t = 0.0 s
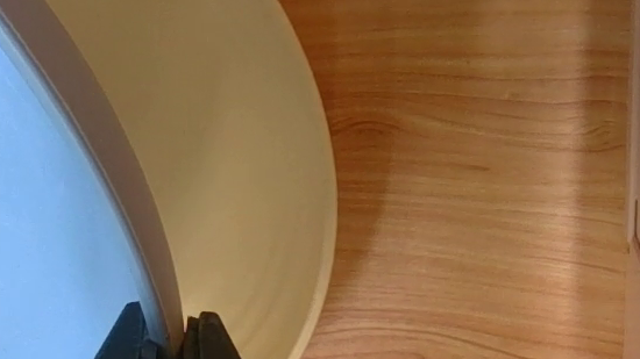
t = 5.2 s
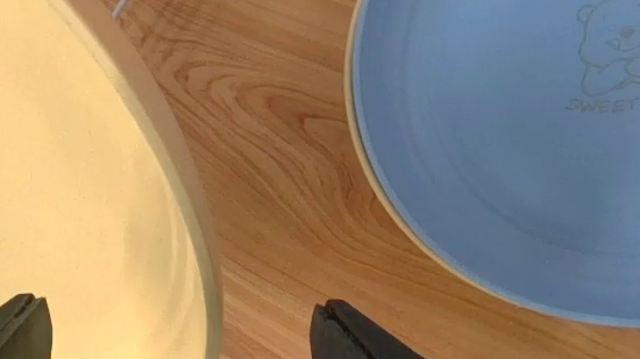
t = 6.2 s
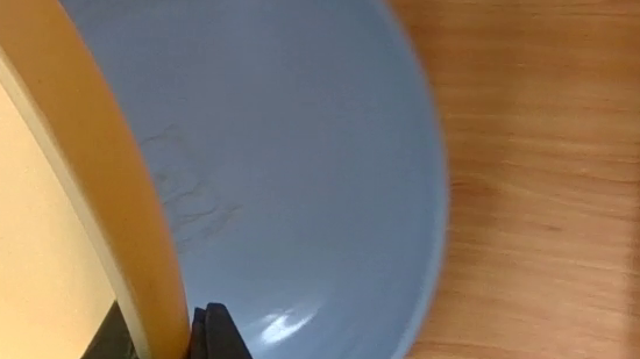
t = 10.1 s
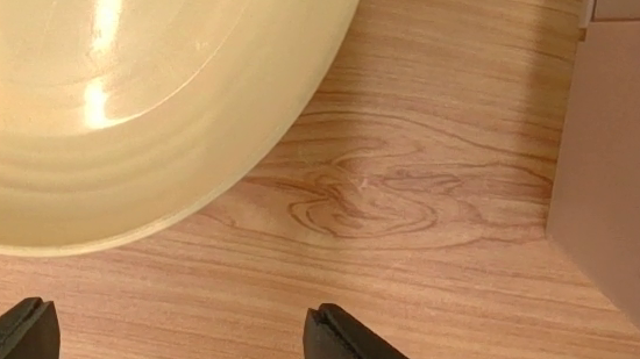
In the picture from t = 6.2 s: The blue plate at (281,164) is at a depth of 0.274 m.
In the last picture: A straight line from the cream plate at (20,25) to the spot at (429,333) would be 0.166 m long.
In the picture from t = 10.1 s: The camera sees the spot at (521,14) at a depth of 0.238 m.
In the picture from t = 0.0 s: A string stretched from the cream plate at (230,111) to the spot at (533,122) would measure 0.079 m.
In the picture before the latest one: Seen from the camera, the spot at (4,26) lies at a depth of 0.084 m.
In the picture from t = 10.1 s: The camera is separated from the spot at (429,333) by 0.257 m.
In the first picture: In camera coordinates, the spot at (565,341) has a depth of 0.217 m.
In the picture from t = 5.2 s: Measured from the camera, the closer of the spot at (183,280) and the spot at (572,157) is the spot at (183,280).
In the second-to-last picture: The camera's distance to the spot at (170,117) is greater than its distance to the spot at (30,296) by 0.125 m.
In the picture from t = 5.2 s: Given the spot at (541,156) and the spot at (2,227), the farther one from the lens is the spot at (541,156).
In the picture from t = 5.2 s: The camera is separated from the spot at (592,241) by 0.294 m.
